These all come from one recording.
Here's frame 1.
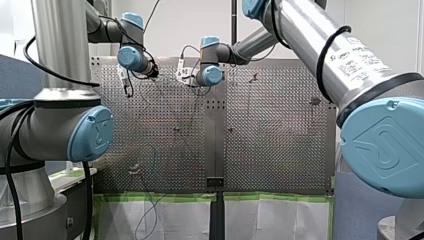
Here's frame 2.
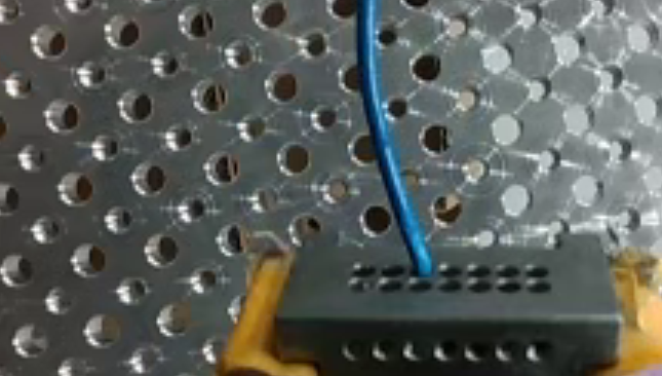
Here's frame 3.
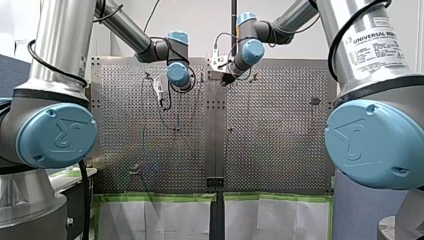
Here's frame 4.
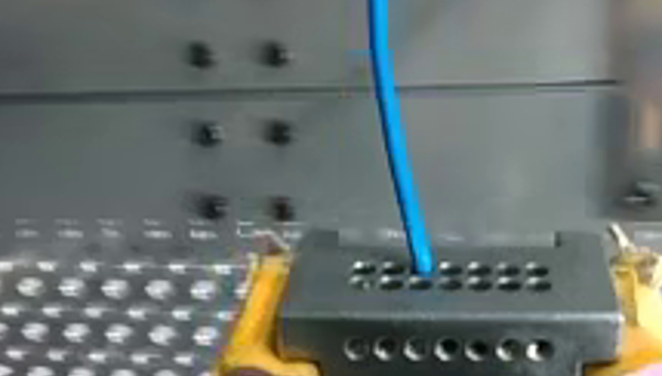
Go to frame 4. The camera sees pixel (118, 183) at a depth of 400 mm.
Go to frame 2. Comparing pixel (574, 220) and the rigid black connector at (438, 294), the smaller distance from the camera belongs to the rigid black connector at (438, 294).
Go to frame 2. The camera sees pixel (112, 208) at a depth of 277 mm.
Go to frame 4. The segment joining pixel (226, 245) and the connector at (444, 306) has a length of 281 mm.
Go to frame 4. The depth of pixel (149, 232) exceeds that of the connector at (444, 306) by 285 mm.
